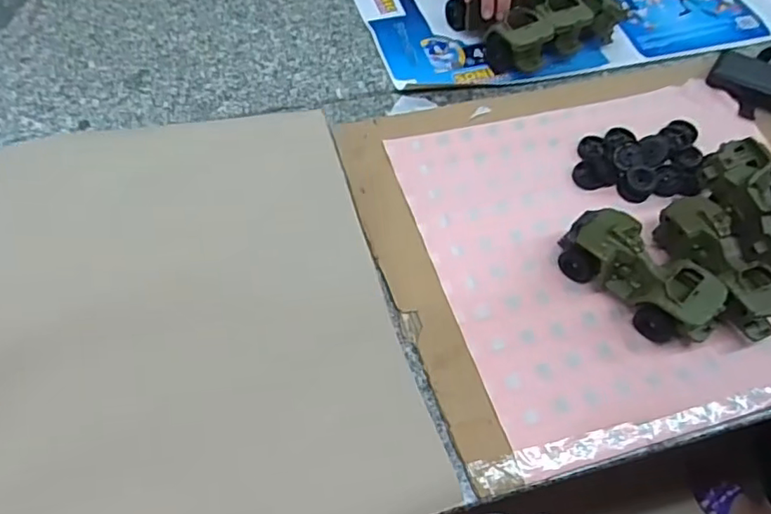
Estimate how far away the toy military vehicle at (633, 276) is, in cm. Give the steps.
Edges: (570, 228), (710, 330)
Real span ≈ 20.9 cm
Span in the image = √((710 - 570)² + (330 - 228)²) = 173 px
Focal length ≈ 560 px
Depth = focal length · real span / span in the image = 560 · 20.9 / 173 = 67.7 cm
